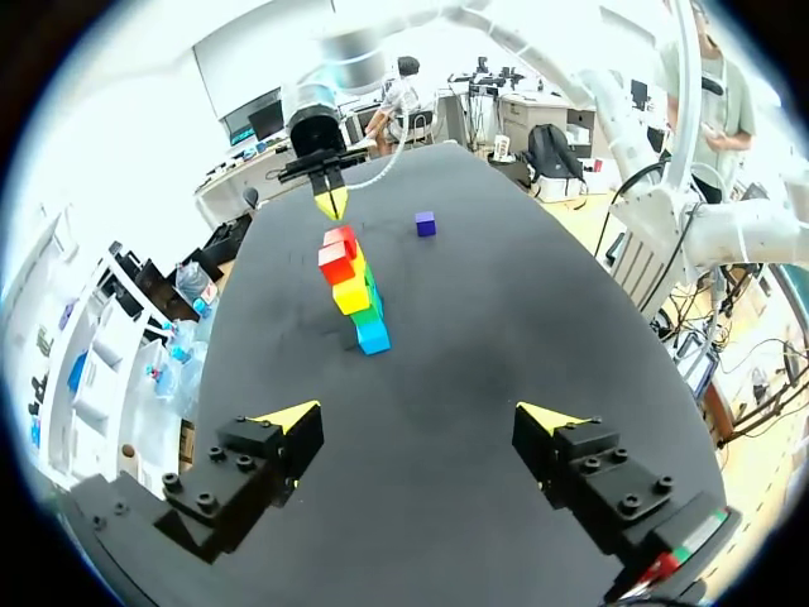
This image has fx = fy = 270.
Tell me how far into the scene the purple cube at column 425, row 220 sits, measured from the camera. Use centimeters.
42.3 centimeters
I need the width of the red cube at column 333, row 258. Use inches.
1.2 inches
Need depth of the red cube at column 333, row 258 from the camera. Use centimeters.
25.5 centimeters
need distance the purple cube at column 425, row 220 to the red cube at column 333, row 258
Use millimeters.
216 millimeters
